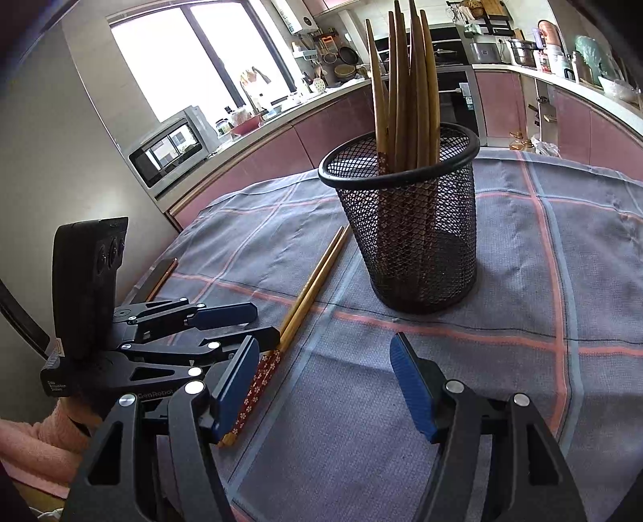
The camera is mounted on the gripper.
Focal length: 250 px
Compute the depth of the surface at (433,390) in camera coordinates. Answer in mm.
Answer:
About 78 mm.
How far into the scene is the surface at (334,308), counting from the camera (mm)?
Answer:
About 181 mm.
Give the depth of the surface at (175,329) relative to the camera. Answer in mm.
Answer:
About 172 mm.
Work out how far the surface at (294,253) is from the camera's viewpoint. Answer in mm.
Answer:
About 251 mm.
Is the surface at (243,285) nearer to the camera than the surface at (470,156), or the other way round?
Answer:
The surface at (470,156).
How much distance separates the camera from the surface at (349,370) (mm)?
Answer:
About 141 mm.
